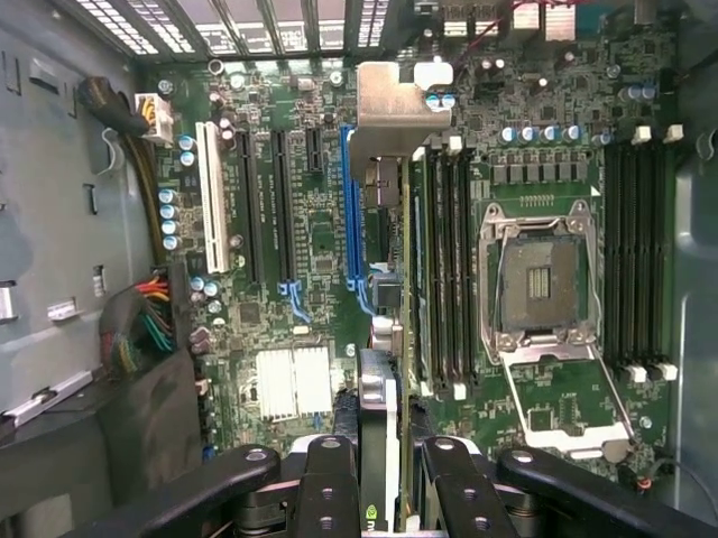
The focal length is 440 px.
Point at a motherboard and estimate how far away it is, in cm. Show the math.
Pixel: (536, 229)
Endpoints: (192, 288), (669, 240)
Apparent size = sqrt((669 - 192)^2 + (288 - 240)^2) = 479 px
True size: about 30.1 cm
Distance = focal length * true size / apparent size = 440 * 30.1 / 479 = 27.6 cm
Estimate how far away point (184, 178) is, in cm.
26.0
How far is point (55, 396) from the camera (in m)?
0.166
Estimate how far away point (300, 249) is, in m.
0.270
